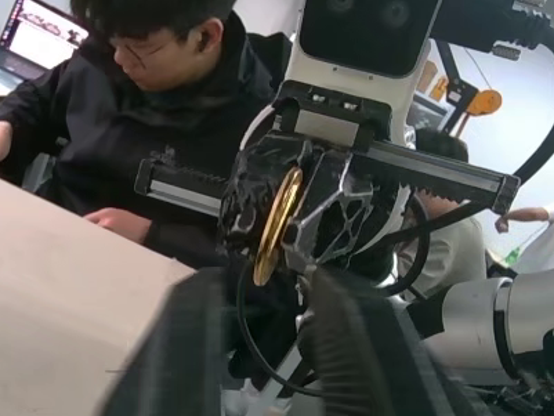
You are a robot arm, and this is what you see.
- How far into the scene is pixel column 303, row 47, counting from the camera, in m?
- roughly 0.200 metres
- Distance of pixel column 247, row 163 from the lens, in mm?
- roughly 140 millimetres
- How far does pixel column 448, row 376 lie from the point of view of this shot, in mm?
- roughly 70 millimetres
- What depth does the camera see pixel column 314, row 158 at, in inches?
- roughly 5.6 inches
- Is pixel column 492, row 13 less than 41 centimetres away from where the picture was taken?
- yes
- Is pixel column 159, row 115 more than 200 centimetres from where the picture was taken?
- no
